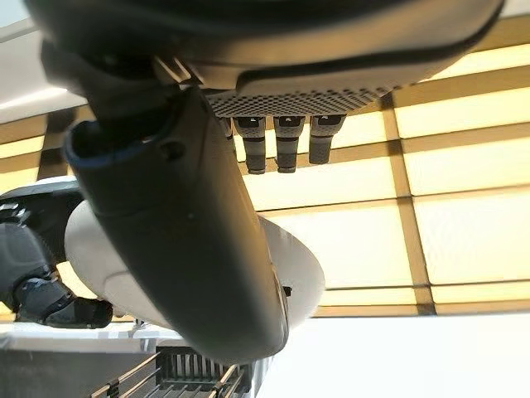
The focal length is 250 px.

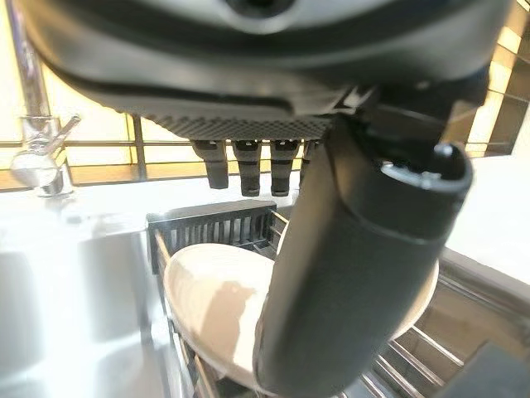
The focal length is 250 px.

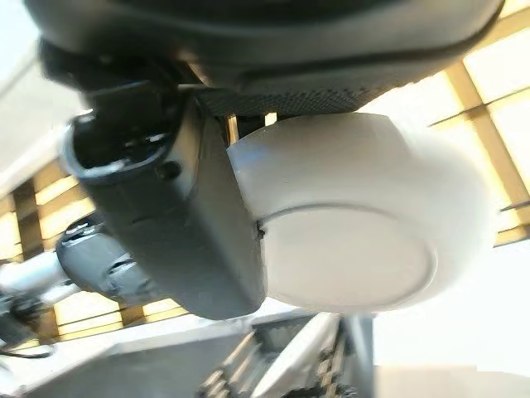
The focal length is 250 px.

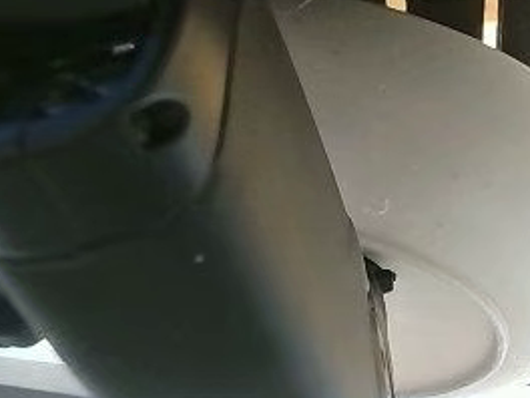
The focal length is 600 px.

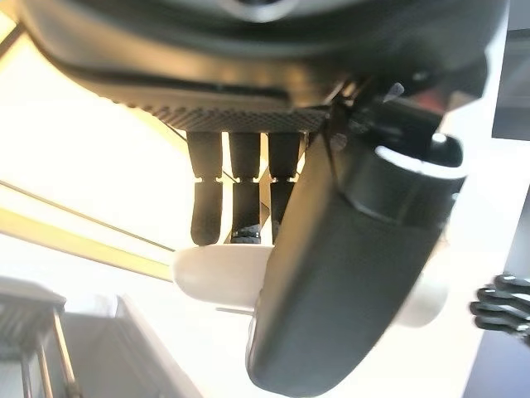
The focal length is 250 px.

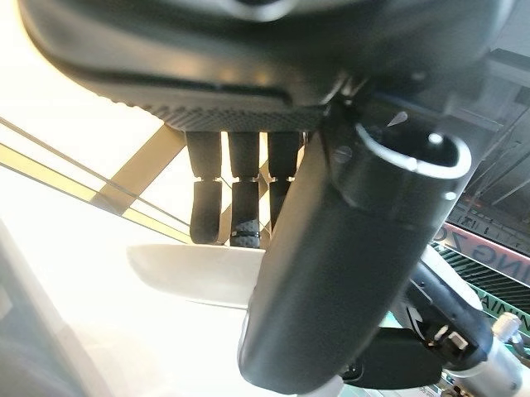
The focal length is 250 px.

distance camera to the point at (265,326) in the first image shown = 0.086 m
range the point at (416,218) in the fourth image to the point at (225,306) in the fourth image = 0.047 m
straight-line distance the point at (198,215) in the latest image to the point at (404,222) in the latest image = 0.107 m
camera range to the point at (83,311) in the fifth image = 0.373 m
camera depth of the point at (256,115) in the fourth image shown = 0.061 m
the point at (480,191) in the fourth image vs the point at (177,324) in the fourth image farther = The point at (480,191) in the fourth image
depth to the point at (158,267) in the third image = 0.077 m
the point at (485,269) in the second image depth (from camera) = 0.271 m
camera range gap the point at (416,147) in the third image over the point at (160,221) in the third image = 0.038 m
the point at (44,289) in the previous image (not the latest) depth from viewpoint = 0.346 m
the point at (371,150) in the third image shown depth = 0.099 m
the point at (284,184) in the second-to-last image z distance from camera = 0.137 m
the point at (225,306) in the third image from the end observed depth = 0.062 m
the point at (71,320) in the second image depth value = 0.377 m
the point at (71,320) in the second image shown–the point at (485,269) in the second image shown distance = 0.549 m
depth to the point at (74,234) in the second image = 0.338 m
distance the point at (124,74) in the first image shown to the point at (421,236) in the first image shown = 0.934 m
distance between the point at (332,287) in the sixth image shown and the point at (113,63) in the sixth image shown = 0.064 m
